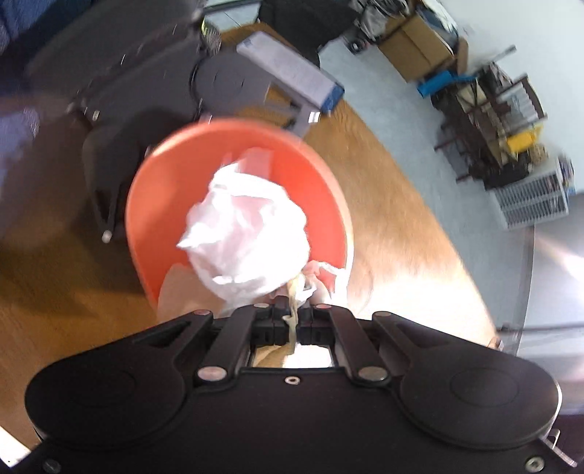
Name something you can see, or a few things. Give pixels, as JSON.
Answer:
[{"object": "crumpled white tissue", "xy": [245, 237]}, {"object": "orange bowl", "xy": [153, 204]}]

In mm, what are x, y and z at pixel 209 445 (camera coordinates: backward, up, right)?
(-35, -36, -14)

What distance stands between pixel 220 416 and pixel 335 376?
0.03 m

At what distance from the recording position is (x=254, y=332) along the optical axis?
92 millimetres

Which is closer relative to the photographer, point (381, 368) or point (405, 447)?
point (405, 447)

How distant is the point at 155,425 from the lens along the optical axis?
0.119 feet

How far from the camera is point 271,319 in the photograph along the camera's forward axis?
9.8cm

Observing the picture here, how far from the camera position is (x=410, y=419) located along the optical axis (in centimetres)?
4.0

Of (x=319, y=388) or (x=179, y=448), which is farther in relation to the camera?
(x=319, y=388)

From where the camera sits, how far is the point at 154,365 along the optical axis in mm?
55

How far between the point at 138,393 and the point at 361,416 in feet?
0.15

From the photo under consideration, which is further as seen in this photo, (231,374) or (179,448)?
(231,374)

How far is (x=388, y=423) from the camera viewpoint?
0.04 m

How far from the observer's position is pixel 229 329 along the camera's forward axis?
8.2 centimetres

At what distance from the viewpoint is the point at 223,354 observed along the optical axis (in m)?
0.07

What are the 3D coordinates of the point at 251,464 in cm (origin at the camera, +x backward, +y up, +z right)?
(-3.2, -3.6, -0.6)

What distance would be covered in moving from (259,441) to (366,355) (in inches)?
1.47
